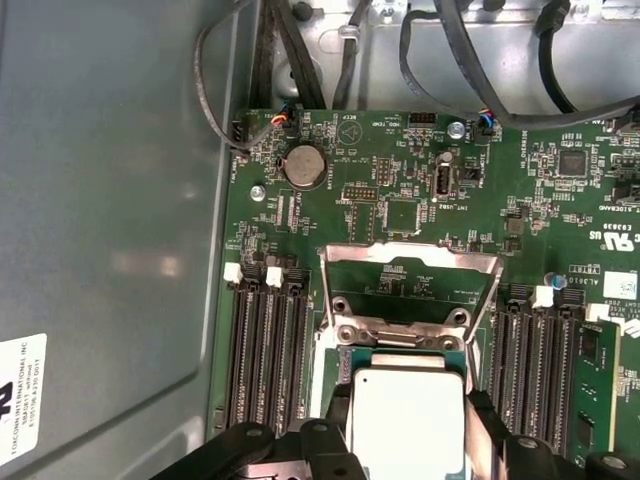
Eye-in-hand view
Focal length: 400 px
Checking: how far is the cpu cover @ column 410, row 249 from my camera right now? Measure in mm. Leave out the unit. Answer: 181
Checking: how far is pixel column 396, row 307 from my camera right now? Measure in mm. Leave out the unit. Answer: 186
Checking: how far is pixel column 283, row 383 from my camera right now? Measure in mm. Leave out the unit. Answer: 192
